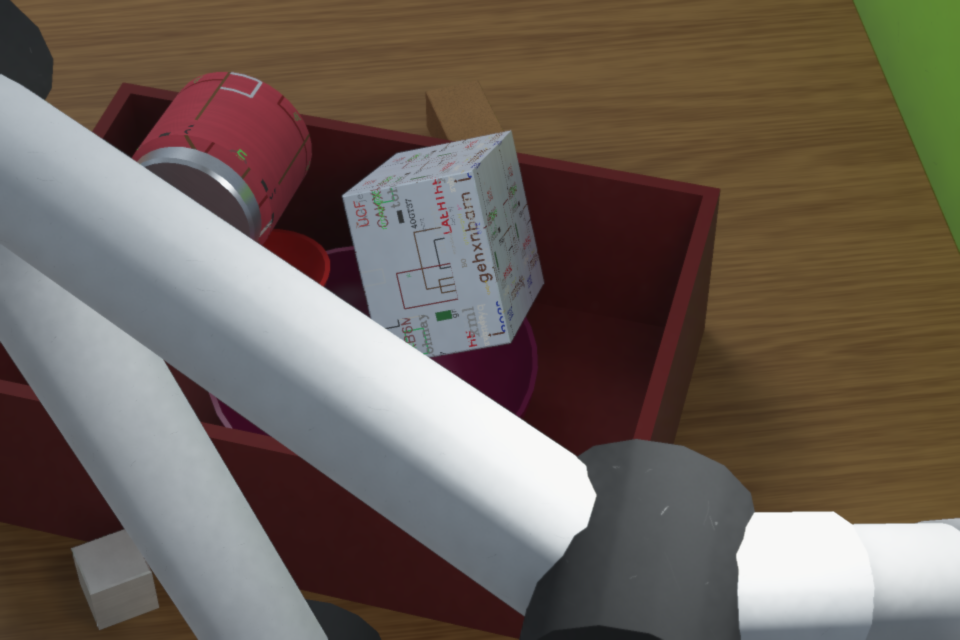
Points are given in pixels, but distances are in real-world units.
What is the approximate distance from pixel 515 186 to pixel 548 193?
0.050 metres

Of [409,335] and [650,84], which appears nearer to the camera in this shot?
[409,335]

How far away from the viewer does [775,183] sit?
4.388 feet

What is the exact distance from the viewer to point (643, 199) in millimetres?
1167

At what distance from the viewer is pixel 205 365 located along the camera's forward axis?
0.639 meters

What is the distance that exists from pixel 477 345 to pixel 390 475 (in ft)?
1.401

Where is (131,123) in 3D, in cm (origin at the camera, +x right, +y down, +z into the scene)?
(-21.9, -12.4, 123.1)

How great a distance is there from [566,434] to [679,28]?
0.410 metres

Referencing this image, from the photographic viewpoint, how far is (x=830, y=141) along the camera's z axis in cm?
136.7

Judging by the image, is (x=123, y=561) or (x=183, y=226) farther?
(x=123, y=561)

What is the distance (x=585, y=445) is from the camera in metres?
1.172

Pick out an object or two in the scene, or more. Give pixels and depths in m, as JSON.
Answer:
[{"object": "jar", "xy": [231, 150], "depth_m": 1.100}, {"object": "cube", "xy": [115, 579], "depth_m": 1.066}]

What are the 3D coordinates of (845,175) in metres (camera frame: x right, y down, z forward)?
(0.251, -0.099, 1.343)

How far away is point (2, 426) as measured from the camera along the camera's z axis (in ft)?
3.506

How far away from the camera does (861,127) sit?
54.23 inches

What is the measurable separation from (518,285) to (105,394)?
362 mm

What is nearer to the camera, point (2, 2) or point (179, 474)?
point (2, 2)

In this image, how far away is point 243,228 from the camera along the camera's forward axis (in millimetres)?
1105
